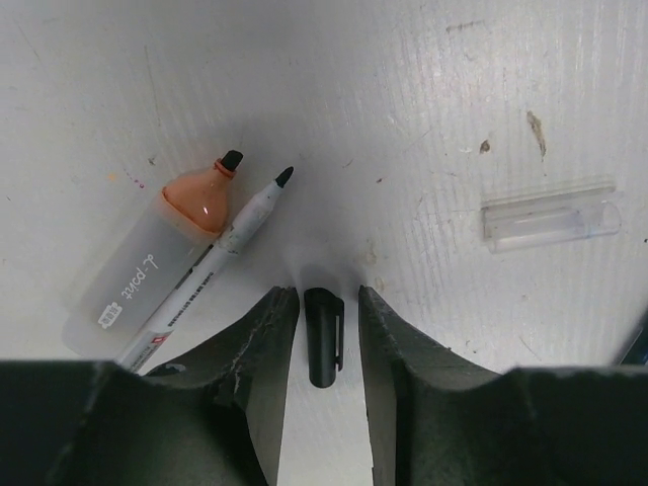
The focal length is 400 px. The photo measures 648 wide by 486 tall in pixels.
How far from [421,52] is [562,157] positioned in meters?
0.06

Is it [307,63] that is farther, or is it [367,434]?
[367,434]

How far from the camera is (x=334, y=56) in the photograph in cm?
11.8

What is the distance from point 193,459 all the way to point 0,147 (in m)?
0.14

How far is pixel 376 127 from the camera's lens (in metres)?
0.13

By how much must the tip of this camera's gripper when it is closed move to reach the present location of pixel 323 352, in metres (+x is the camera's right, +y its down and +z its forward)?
(0.000, 0.023, 0.006)

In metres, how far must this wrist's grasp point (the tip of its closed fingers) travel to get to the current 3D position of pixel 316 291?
0.004

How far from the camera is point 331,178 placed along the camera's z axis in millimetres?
134

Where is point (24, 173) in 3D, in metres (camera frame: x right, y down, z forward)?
(-0.105, -0.026, 0.137)

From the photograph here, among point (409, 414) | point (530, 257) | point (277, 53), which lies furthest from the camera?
point (530, 257)

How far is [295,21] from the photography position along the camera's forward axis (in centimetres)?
11.5

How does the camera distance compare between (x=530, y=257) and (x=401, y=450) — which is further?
(x=530, y=257)

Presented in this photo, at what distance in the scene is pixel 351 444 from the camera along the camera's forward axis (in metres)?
0.18

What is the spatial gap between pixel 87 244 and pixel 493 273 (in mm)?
151

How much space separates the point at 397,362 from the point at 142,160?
108 mm

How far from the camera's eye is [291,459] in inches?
7.49

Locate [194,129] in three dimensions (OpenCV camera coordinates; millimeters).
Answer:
(-42, -38, 129)

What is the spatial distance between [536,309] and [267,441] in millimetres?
112

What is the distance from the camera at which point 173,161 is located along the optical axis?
0.13 m

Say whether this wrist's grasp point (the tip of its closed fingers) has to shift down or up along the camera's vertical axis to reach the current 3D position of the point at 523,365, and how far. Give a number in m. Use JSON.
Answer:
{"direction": "down", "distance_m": 0.030}

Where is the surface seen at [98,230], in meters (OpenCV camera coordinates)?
(-0.083, -0.006, 0.145)

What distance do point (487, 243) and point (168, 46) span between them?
12.2cm

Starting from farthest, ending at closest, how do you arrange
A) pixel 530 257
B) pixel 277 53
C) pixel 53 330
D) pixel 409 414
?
pixel 53 330
pixel 530 257
pixel 277 53
pixel 409 414

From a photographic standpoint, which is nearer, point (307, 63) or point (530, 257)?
point (307, 63)

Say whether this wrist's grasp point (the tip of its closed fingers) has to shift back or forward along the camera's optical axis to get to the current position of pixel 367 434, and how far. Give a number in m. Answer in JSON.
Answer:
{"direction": "forward", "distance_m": 0.032}

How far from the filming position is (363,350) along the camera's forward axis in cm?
12.9

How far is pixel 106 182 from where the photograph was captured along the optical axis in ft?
0.45
